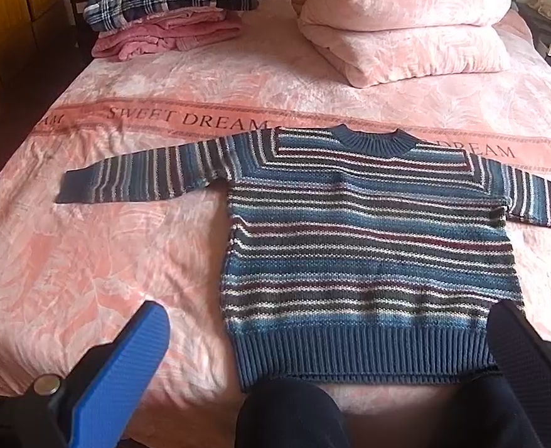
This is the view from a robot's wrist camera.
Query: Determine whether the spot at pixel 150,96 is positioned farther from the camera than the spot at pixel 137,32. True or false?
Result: false
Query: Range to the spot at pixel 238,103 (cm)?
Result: around 91.1 cm
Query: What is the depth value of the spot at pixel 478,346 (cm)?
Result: around 49.4 cm
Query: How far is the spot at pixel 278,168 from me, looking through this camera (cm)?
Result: around 74.7 cm
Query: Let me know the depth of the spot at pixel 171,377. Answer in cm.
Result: around 50.0 cm
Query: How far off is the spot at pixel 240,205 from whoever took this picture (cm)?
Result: around 68.3 cm
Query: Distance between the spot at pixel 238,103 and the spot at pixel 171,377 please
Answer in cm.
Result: around 65.5 cm
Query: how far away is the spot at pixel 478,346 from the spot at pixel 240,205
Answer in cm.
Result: around 46.0 cm
